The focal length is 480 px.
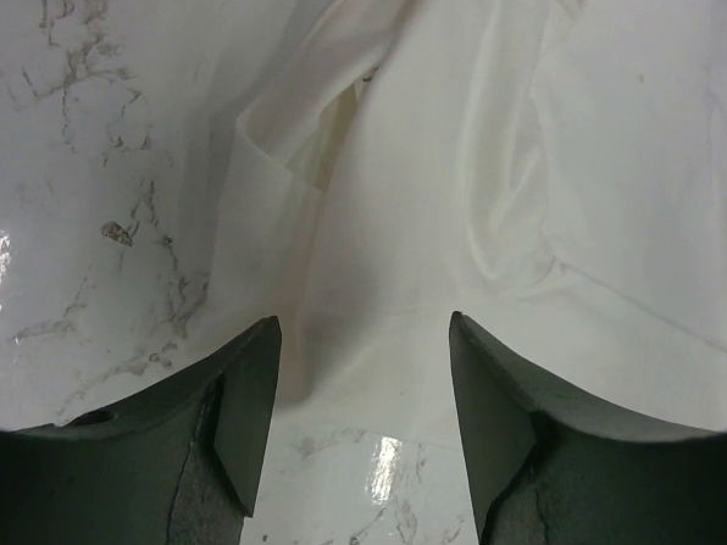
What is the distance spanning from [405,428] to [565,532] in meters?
0.164

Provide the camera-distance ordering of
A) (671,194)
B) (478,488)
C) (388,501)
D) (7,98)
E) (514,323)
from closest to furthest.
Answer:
(478,488), (7,98), (388,501), (514,323), (671,194)

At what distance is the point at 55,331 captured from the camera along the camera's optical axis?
0.155 m

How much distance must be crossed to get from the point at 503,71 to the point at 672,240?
0.190 m

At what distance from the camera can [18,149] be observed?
0.147 metres

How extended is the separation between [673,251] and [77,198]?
1.159 ft

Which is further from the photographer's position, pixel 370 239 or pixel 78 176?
pixel 370 239

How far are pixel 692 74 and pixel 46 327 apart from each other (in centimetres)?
39.9

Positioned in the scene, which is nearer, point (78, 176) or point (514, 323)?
point (78, 176)

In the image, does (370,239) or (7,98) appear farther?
(370,239)

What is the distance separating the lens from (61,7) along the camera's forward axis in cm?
14.9

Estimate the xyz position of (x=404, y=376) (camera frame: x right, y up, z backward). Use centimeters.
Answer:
(1.9, -4.8, -22.0)

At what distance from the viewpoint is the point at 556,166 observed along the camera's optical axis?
0.262m

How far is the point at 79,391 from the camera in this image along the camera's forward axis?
160mm

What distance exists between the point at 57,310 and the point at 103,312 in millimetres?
13

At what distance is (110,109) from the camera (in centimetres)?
15.8

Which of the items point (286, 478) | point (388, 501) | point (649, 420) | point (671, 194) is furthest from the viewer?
point (671, 194)

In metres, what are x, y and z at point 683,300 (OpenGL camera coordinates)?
(0.230, -0.020, -0.337)

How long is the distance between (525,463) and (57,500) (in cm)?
6.5

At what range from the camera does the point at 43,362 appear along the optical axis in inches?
6.07

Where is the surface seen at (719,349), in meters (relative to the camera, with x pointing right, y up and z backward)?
(0.279, -0.060, -0.368)

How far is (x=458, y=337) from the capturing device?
0.443 feet

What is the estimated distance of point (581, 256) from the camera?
0.278 m
